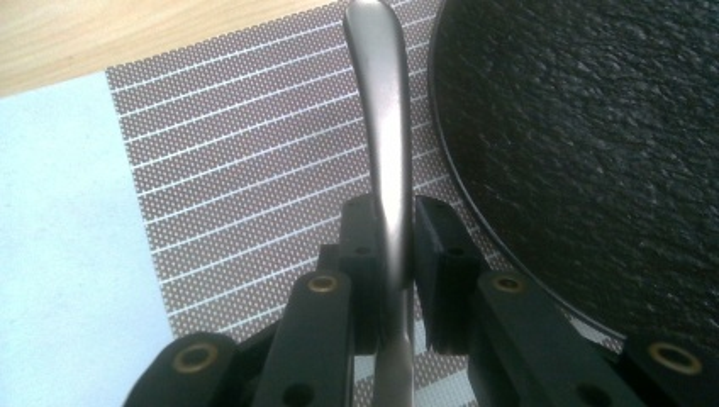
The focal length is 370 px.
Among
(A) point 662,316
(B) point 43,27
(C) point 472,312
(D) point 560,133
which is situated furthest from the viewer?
(B) point 43,27

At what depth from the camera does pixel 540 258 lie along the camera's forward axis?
0.433 feet

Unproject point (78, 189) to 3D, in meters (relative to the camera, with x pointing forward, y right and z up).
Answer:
(0.152, -0.117, 0.006)

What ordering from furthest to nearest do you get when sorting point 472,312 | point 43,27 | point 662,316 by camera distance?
1. point 43,27
2. point 662,316
3. point 472,312

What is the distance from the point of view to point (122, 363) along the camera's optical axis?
13.7cm

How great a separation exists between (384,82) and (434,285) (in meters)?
0.056

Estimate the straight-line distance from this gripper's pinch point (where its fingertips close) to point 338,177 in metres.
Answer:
0.050

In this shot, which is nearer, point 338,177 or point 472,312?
point 472,312

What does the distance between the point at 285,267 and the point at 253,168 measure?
44 mm

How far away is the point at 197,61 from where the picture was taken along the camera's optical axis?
0.166 m

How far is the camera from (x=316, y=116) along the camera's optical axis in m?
0.162

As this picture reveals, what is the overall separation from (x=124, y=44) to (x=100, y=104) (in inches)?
2.06

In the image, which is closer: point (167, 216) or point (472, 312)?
point (472, 312)

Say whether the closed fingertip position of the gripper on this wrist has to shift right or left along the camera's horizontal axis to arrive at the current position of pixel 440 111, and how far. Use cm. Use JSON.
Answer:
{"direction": "right", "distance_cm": 2.1}

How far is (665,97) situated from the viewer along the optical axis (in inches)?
6.25

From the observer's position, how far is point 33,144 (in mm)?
156

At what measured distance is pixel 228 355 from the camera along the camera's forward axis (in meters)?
0.057

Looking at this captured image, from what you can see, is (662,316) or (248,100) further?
(248,100)

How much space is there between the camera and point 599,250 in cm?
13.8

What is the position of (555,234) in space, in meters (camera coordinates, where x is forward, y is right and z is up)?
(0.138, 0.074, -0.012)

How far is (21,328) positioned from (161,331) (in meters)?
0.054

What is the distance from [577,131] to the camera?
0.504 ft

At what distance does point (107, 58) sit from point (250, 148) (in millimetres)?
105

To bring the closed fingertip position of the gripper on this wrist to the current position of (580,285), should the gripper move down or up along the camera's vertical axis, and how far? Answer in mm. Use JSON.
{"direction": "down", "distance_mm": 22}

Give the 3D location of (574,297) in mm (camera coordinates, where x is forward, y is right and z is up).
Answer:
(128, 75, -33)

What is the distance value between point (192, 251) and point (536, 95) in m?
0.157

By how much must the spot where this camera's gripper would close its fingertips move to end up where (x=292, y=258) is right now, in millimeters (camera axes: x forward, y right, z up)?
(34, -36, -14)
